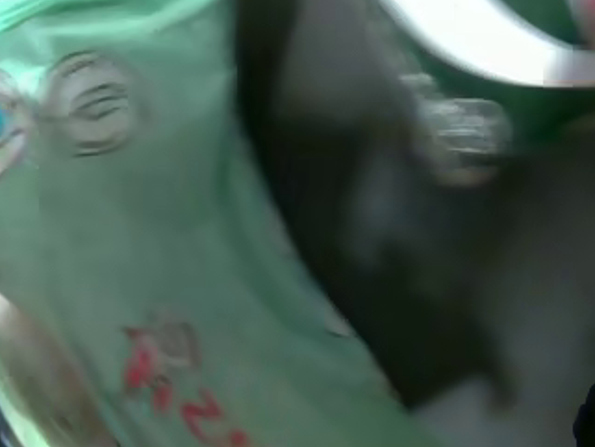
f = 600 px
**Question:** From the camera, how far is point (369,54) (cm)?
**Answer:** 10.2 centimeters.

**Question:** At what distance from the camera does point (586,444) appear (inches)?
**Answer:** 3.6 inches.

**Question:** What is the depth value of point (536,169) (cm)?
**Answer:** 10.3 centimeters.

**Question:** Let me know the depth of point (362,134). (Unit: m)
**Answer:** 0.106 meters.

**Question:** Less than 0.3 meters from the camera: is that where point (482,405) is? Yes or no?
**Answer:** Yes.

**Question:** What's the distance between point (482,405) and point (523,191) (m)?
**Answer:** 0.042 meters.

